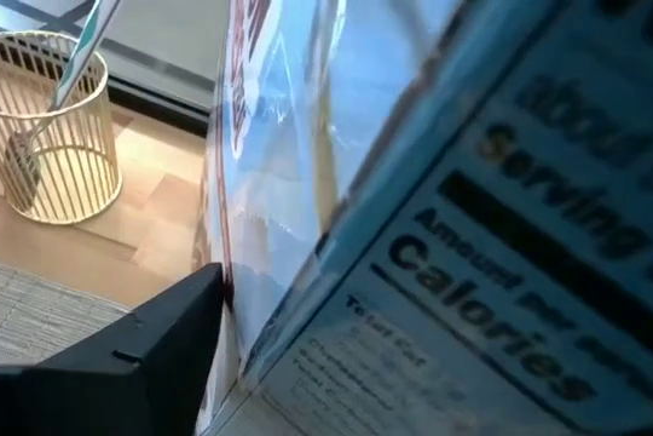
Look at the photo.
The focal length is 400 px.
From the hand's current position, the box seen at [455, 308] is to the right.
The box has a depth from the camera of 5.4 cm.
